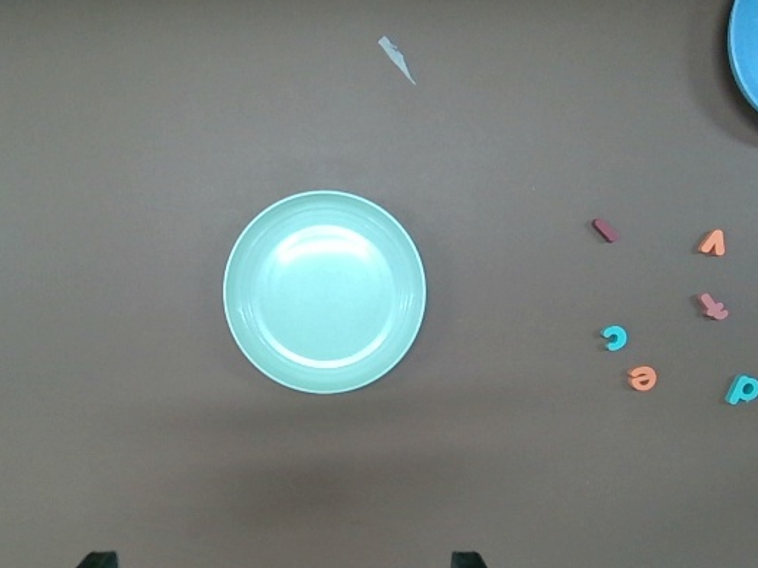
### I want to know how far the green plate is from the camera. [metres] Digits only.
0.564

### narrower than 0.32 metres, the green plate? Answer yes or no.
Yes.

